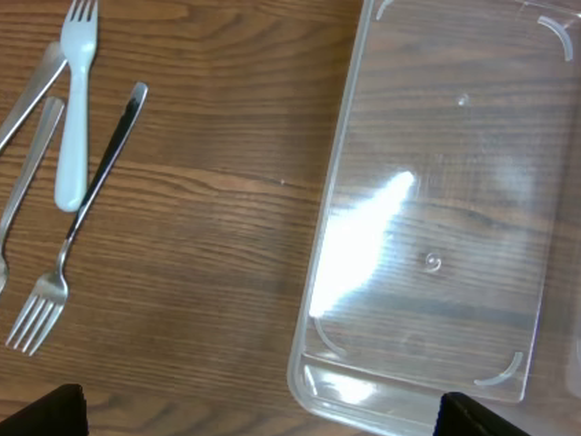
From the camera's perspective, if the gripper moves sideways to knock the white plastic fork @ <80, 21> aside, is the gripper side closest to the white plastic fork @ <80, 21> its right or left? left
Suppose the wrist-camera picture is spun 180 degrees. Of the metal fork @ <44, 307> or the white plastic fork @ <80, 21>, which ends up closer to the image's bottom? the white plastic fork
